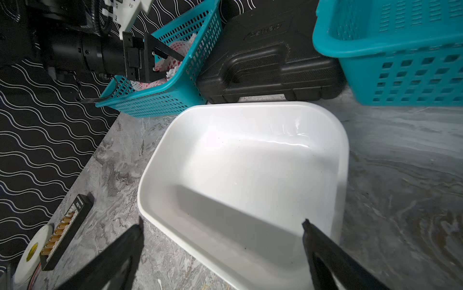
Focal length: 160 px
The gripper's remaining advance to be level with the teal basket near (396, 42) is 0.057 meters.
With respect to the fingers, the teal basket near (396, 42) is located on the right.
